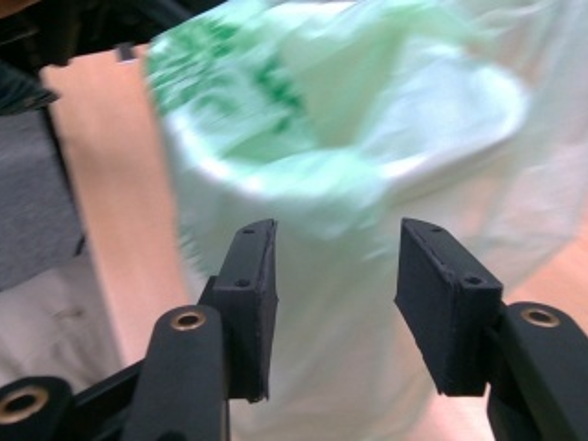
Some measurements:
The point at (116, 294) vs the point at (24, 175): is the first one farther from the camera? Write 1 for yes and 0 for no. 0
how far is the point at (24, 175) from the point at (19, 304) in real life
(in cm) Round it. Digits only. 121
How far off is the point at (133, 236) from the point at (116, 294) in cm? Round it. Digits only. 5
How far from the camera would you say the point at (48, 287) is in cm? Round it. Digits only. 34
